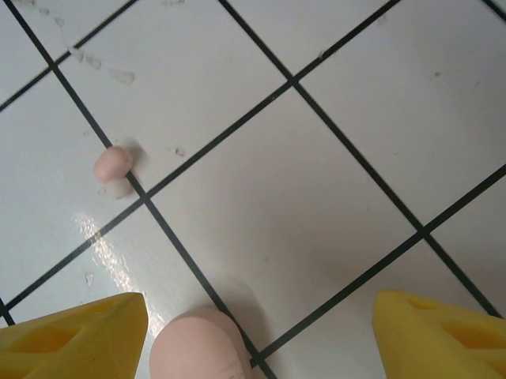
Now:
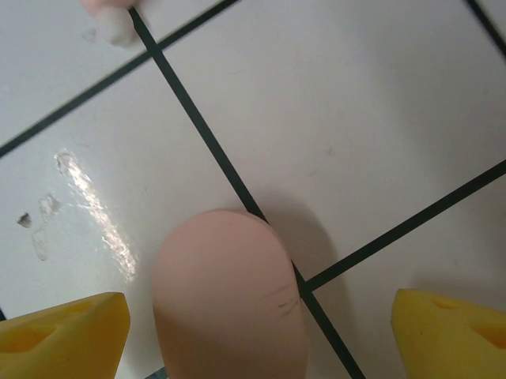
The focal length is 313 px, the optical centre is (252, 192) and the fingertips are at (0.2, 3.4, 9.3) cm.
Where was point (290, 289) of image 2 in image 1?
[236, 365]
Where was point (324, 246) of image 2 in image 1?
[267, 326]
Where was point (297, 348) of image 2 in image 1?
out of view
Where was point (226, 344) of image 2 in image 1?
out of view
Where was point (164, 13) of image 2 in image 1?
[150, 172]
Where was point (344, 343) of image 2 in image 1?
out of view
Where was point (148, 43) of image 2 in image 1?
[140, 193]
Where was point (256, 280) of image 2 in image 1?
[215, 361]
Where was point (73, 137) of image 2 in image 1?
[95, 261]
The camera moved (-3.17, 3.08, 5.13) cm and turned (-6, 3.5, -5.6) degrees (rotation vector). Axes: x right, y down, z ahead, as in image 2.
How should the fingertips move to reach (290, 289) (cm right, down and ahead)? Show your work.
Same point in image 1: (236, 365)
Lens distortion: small
Without the rotation = (236, 365) rotated by (6, -3.5, 5.6) degrees = (203, 322)
Shift in x = 203 - 290 = -87 px
Pixels from centre = 203 - 252 = -49 px
Depth = (focal length * move right - pixels from centre * move ahead) / shift = (313 * (-3.17) - (-49) * 5.13) / (-87) = (-992.21 - (-251.37)) / (-87) = -740.84 / (-87) = 8.5 cm
Right of the camera = (x - centre x) * depth / focal length = (290 - 252) * 8.5 / 313 = 1.0 cm
Down from the camera = (y - centre y) * depth / focal length = (289 - 192) * 8.5 / 313 = 2.6 cm
From the fingertips = (right, down, depth) - fingertips = (1.0, 2.6, 8.5) - (0.2, 3.4, 9.3) = (0.8, -0.8, -0.8) cm
Between the fingers? maybe
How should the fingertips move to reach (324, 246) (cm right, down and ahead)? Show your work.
Same point in image 1: (267, 326)
Lens distortion: small
Without the rotation = (267, 326) rotated by (6, -3.5, 5.6) degrees = (237, 289)
Shift in x = 237 - 324 = -87 px
Pixels from centre = 237 - 252 = -15 px
Depth = (focal length * move right - pixels from centre * move ahead) / shift = (313 * (-3.17) - (-15) * 5.13) / (-87) = (-992.21 - (-76.95)) / (-87) = -915.26 / (-87) = 10.5 cm
Right of the camera = (x - centre x) * depth / focal length = (324 - 252) * 10.5 / 313 = 2.4 cm
Down from the camera = (y - centre y) * depth / focal length = (246 - 192) * 10.5 / 313 = 1.8 cm
From the fingertips = (right, down, depth) - fingertips = (2.4, 1.8, 10.5) - (0.2, 3.4, 9.3) = (2.2, -1.6, 1.2) cm
Between the fingers? no
